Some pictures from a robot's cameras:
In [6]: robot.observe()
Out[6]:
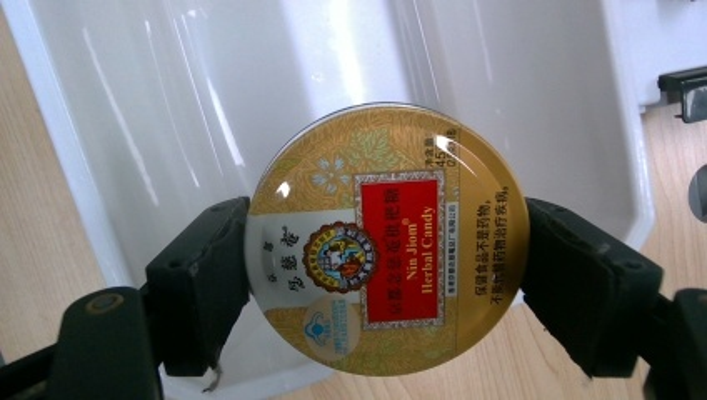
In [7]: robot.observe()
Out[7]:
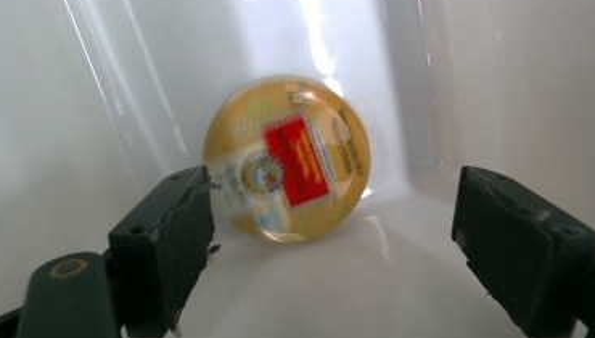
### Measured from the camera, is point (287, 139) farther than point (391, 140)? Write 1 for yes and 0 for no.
0

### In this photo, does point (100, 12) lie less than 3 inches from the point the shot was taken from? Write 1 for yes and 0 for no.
0

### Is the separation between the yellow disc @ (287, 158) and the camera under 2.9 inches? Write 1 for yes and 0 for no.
0

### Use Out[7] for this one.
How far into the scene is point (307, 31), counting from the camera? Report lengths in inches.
6.3 inches.

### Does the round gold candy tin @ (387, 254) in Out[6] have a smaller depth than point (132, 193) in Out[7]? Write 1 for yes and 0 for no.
1

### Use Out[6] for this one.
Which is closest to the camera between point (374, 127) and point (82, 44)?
Point (374, 127).

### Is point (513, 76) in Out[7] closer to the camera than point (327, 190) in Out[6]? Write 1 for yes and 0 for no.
0

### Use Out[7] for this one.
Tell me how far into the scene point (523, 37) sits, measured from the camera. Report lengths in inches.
6.7 inches.

